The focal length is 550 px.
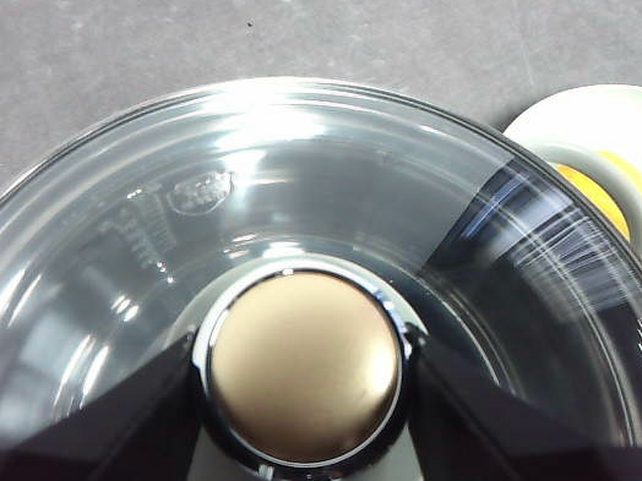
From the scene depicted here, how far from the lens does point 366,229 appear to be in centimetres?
23.2

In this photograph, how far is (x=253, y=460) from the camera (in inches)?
4.26

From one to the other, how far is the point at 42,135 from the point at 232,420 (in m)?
0.320

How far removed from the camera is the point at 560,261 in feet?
0.656

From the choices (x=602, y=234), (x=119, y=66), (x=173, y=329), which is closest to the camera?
(x=173, y=329)

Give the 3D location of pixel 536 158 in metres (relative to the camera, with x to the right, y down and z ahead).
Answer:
(0.078, -0.030, 0.206)

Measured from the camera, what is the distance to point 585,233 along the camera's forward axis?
7.73 inches

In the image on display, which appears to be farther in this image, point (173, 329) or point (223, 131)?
point (223, 131)

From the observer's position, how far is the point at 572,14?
0.441 m

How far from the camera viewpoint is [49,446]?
0.278 ft

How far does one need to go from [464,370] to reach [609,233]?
0.107 meters

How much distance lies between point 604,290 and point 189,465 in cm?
14.7

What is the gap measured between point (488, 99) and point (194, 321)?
32.3 cm

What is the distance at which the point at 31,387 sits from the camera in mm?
193

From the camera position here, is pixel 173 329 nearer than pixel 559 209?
Yes

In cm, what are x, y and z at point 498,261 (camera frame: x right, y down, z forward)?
(6.6, 0.8, 21.2)

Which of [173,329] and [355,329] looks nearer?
[355,329]

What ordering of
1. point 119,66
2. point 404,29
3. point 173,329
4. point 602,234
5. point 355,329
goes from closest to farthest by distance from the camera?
point 355,329
point 173,329
point 602,234
point 119,66
point 404,29

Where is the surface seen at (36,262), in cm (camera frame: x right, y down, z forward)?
(-9.8, 0.8, 18.9)

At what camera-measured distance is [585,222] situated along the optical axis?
0.197 meters

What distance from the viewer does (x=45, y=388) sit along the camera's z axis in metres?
0.197

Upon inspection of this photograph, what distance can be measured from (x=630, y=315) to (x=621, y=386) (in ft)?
0.077

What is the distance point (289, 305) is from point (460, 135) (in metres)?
0.124
